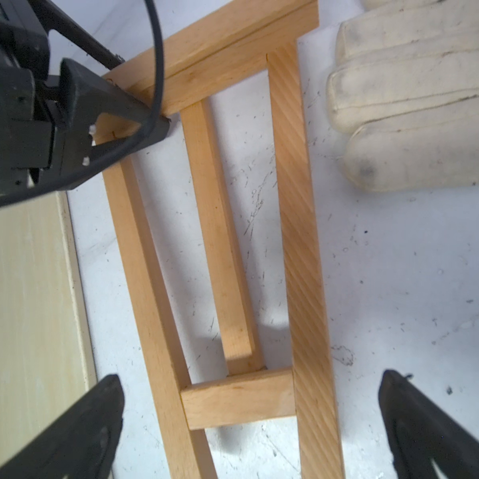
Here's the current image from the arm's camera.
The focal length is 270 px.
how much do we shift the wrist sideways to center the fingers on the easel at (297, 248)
right: 1.0 inches
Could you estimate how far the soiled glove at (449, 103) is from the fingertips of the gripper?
6.5 inches
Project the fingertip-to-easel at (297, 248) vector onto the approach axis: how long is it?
2.5 inches
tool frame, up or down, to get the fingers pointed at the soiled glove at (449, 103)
up
